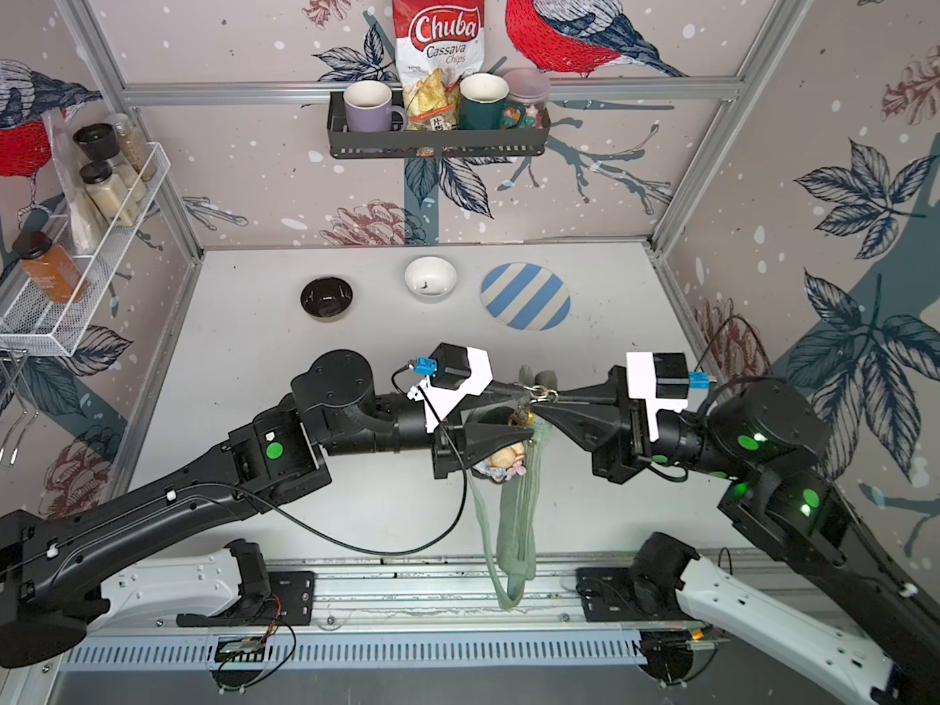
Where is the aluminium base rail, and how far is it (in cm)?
(396, 615), 73.5 cm
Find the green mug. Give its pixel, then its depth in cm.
(483, 104), 81.2 cm
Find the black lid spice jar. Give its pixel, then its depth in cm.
(99, 143), 78.4 cm
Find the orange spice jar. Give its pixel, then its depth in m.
(56, 275), 0.682 m
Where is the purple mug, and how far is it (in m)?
(369, 108), 0.821 m
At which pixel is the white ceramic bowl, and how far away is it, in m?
(430, 279), 1.137 m
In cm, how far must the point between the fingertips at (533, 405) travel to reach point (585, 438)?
6.3
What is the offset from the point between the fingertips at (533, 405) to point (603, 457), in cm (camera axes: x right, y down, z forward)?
6.6, 4.8, -1.2
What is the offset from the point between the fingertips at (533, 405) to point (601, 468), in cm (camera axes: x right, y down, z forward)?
6.2, 5.7, -1.8
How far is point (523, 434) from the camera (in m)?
0.48
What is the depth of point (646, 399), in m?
0.42
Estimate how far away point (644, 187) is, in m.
1.20
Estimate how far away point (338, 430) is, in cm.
43.7
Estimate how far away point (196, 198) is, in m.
1.16
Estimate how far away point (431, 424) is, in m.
0.47
